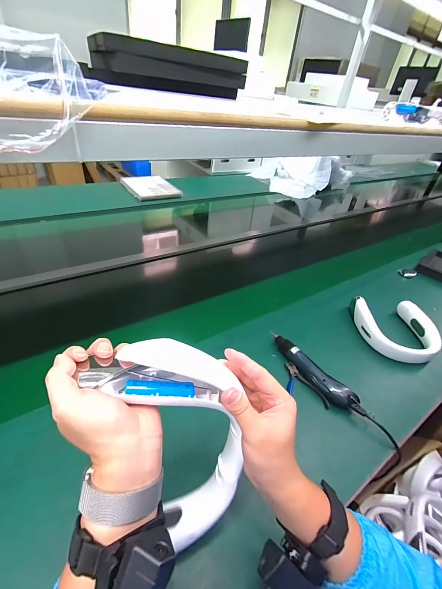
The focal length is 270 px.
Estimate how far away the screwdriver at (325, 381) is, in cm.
57.9
